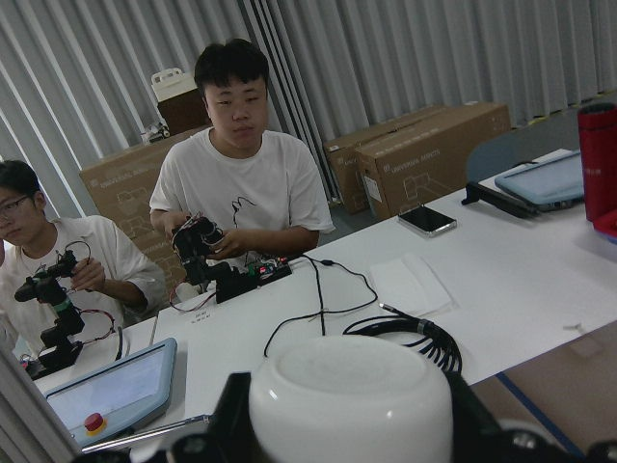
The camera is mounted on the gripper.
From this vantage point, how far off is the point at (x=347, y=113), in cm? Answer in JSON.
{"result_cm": 341.5}
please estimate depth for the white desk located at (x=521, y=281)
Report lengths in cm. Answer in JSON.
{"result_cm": 80.7}
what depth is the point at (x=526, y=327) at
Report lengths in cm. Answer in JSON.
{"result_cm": 70.2}
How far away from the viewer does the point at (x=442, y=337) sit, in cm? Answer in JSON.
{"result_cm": 72.2}
